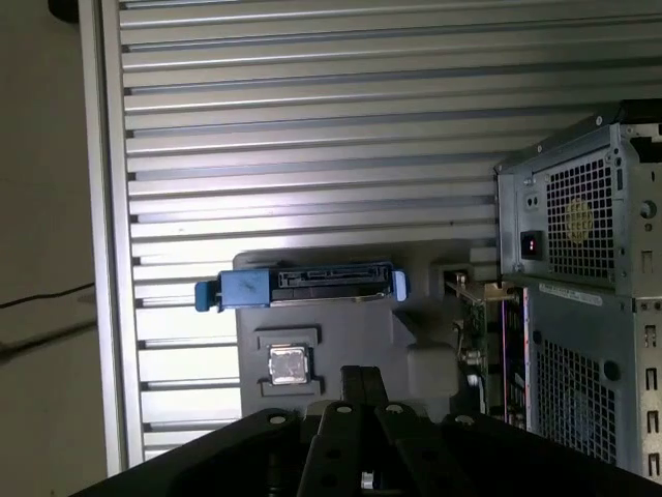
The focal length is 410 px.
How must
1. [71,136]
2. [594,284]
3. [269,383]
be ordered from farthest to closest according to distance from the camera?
[71,136] → [269,383] → [594,284]

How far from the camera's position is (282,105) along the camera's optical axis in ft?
1.238

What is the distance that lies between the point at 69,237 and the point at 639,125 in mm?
1325

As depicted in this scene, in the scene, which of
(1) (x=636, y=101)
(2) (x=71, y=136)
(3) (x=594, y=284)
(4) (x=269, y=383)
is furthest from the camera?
(2) (x=71, y=136)

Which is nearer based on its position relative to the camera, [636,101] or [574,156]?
[636,101]

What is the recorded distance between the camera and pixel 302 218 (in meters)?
0.379

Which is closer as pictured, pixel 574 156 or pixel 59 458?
pixel 574 156

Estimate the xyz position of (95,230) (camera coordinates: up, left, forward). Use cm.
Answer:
(2.1, 22.0, 37.9)

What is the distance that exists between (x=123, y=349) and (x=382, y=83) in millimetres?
346

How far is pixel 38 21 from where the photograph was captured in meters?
1.161

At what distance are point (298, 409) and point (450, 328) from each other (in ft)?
0.514

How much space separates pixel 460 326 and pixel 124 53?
393mm

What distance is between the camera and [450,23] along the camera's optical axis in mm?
373

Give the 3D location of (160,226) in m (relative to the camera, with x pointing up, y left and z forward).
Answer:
(0.025, 0.160, 0.381)

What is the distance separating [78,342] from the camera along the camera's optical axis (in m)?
1.172

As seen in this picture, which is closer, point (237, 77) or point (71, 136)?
point (237, 77)

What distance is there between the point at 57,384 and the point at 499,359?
127.7 centimetres

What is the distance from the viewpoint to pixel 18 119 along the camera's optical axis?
46.06 inches

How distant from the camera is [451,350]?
236 mm

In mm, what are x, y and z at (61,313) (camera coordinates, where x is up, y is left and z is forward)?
(-173, 783, 1172)

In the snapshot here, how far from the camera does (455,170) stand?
0.376m

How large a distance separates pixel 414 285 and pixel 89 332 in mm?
1129

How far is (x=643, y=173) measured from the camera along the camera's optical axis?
0.206m
